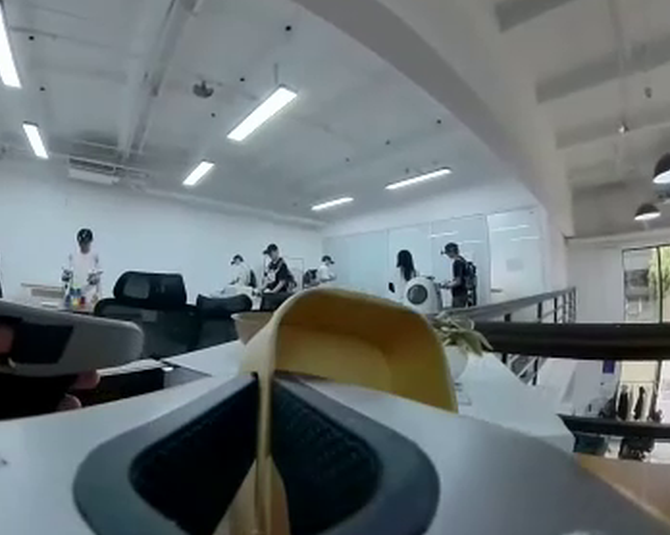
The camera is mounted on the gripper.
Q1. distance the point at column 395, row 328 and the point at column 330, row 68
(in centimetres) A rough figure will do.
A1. About 358 cm.

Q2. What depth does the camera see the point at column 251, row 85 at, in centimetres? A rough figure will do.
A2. About 307 cm.

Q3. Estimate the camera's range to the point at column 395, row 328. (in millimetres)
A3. About 166 mm.

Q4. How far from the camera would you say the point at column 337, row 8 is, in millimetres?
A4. About 864 mm.

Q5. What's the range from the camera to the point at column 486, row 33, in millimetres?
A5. About 2295 mm.

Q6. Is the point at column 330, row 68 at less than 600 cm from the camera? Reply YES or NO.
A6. YES.

